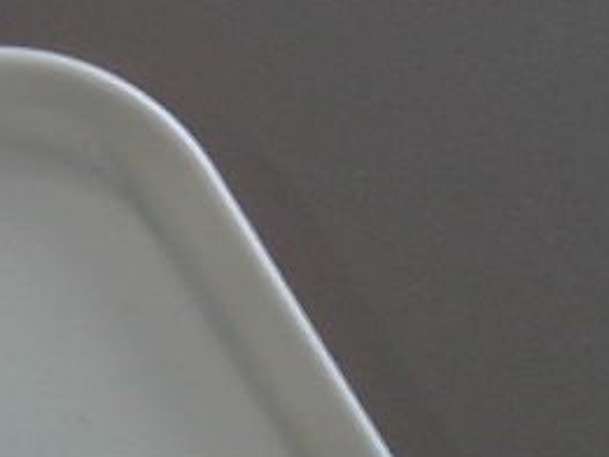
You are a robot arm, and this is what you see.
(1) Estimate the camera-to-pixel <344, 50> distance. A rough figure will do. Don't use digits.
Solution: Eighteen centimetres
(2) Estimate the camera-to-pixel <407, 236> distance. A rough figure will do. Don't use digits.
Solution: Eighteen centimetres
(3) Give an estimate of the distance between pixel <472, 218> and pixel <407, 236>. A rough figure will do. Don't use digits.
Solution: One centimetre
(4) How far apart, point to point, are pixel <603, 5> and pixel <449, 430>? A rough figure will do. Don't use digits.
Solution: Eight centimetres
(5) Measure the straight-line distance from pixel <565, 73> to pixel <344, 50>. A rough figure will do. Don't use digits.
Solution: Four centimetres
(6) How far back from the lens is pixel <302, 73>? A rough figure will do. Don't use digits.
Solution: Eighteen centimetres
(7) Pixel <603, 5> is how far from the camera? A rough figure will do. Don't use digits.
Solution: Nineteen centimetres
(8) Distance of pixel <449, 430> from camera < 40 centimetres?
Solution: Yep
